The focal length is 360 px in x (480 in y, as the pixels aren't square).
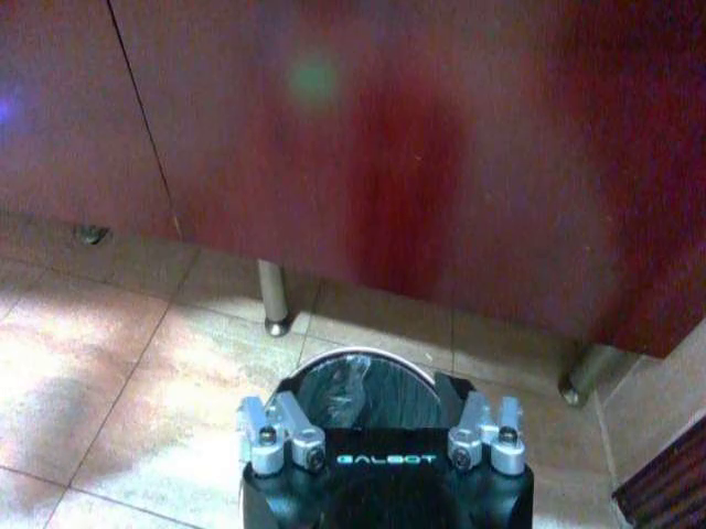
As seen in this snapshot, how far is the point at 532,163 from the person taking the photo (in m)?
0.41

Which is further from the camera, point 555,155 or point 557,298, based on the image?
point 557,298

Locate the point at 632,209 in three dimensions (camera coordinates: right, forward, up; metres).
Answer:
(0.324, 0.413, 0.054)

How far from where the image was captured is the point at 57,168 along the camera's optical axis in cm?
54.5

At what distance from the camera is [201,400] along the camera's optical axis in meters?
0.67

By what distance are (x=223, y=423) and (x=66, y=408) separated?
0.29 metres

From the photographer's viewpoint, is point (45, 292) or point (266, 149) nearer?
point (266, 149)

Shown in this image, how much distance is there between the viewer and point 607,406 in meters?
0.68

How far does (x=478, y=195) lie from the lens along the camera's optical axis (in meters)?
0.44

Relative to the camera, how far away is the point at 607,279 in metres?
0.47

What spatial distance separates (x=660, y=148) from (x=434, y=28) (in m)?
0.26

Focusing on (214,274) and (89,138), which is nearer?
(89,138)

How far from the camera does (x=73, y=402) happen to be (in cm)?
65.1

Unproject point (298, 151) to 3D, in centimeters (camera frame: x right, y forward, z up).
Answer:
(-7.2, 45.3, 11.5)

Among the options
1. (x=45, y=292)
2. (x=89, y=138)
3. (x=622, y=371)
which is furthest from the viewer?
(x=45, y=292)

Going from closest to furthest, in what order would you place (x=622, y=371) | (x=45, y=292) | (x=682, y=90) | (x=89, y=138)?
(x=682, y=90) → (x=89, y=138) → (x=622, y=371) → (x=45, y=292)

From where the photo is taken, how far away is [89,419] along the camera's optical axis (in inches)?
25.06

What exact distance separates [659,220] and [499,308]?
20.7 cm

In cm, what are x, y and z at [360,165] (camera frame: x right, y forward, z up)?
(0.6, 44.8, 10.0)

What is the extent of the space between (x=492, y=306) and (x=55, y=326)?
0.85m

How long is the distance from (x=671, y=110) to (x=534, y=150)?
12.3cm

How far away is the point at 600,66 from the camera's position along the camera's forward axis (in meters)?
0.34

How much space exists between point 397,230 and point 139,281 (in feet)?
2.10
